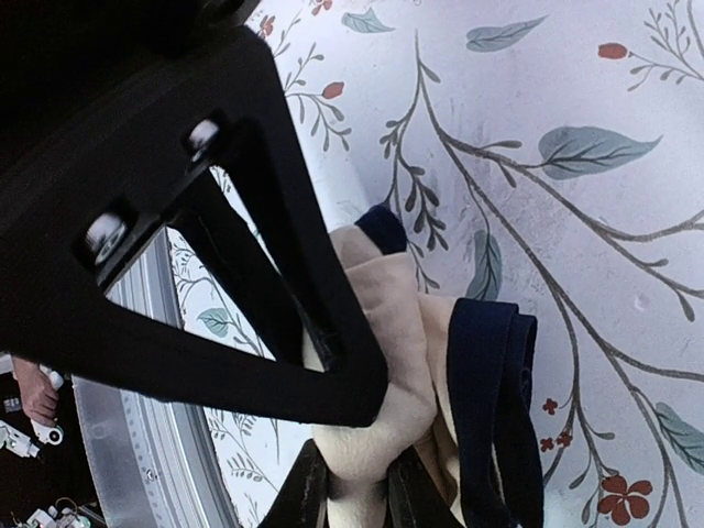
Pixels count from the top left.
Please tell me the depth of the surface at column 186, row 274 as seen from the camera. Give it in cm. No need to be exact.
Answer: 20cm
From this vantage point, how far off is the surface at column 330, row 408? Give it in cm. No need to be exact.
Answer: 7cm
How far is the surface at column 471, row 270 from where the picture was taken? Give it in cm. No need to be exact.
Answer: 10cm
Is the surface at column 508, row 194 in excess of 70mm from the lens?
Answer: Yes
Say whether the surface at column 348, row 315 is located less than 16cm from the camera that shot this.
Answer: Yes
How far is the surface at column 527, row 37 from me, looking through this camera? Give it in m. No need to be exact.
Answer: 0.09m
